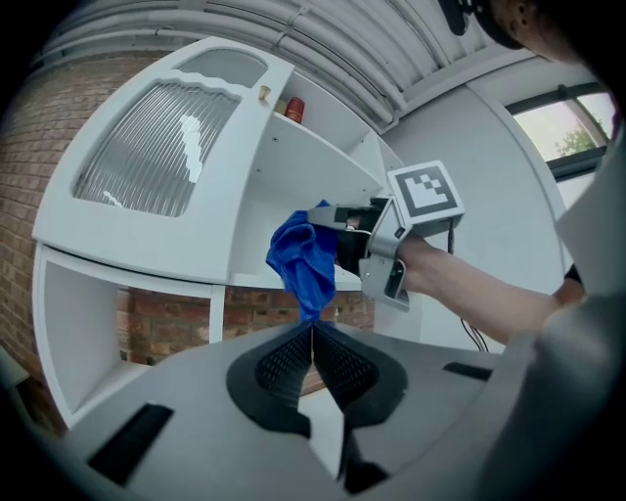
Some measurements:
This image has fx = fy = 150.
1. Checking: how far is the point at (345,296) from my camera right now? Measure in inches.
27.1 in
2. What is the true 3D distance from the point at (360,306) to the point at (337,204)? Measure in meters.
0.540 m
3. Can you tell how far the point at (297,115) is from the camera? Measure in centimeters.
36.8 cm
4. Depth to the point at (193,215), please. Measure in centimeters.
13.0 cm
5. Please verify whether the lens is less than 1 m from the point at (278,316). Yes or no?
yes
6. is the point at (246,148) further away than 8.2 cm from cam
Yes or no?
yes
